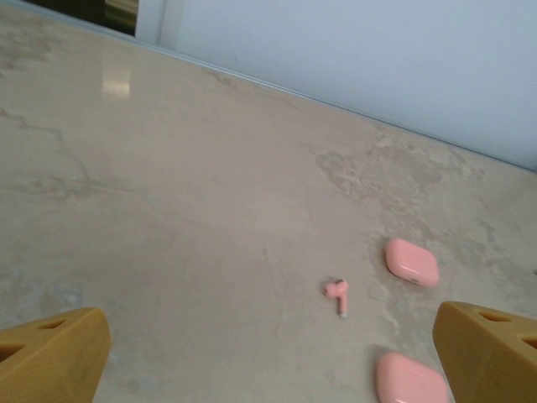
[request] Give me the position of the earbud, taking the gripper's closed fingertip point as the reference, in centimetres along the camera axes (x right, y down, z forward).
[reply] (6.0, 4.6, 20.4)
